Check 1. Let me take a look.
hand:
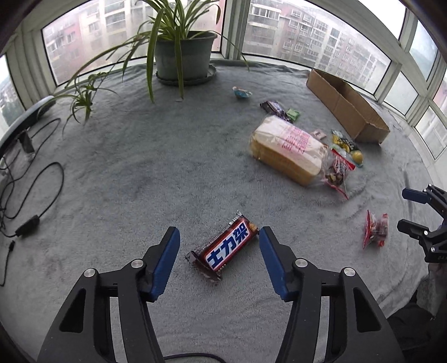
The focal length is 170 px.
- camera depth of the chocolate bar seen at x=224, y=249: 155 mm
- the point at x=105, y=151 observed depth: 225 mm
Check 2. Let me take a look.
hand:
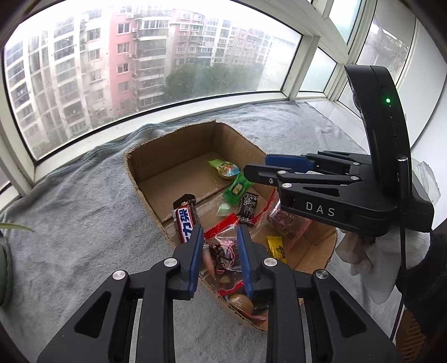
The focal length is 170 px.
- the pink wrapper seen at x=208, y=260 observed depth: 172 mm
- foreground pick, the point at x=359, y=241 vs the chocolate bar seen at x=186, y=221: the point at x=359, y=241
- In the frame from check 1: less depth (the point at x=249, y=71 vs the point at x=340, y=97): the point at x=340, y=97
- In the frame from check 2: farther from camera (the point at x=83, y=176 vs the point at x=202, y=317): the point at x=83, y=176
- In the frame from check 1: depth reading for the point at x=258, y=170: 228 mm
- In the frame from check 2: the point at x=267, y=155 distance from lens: 198 mm
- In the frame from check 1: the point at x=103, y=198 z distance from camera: 186 mm
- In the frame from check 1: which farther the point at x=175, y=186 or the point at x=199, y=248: the point at x=175, y=186
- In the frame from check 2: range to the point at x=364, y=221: 70 mm
